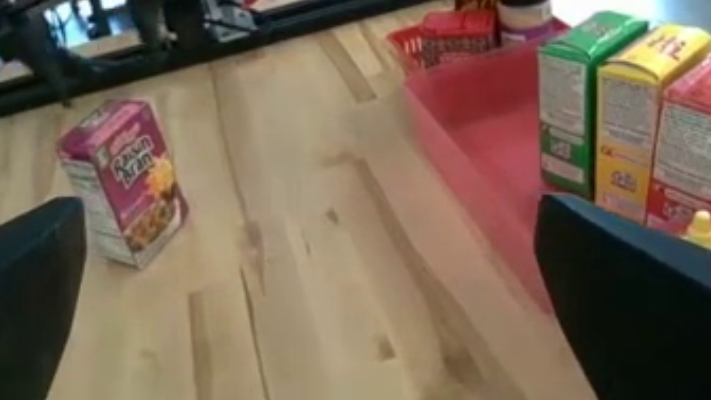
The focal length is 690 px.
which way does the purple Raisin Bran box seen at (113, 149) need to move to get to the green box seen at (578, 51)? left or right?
right

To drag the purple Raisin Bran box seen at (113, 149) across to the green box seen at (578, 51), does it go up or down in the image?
up

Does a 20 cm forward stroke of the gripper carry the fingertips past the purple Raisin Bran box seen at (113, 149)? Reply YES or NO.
NO

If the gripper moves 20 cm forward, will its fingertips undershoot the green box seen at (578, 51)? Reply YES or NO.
YES

